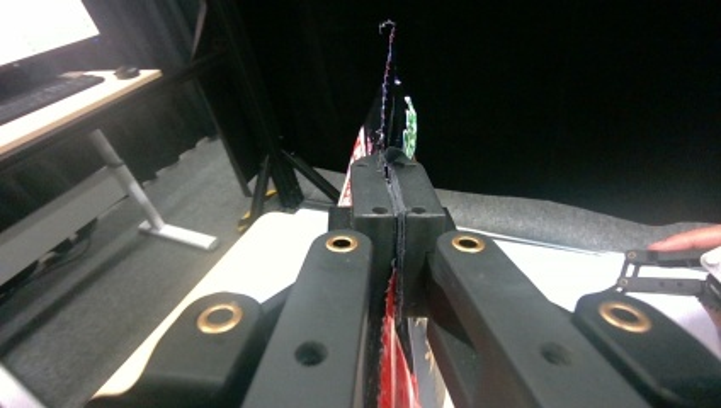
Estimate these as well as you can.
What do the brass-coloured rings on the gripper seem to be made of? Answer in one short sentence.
They seem to be made of metal.
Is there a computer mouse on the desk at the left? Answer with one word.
Yes
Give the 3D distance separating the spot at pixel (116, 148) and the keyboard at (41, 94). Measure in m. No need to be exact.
Estimated: 0.9 meters.
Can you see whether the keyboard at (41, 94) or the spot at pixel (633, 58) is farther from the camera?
I'd go with the keyboard at (41, 94).
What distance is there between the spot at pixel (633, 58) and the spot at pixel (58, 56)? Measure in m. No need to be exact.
Approximately 2.1 meters.
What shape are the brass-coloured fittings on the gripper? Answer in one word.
Round
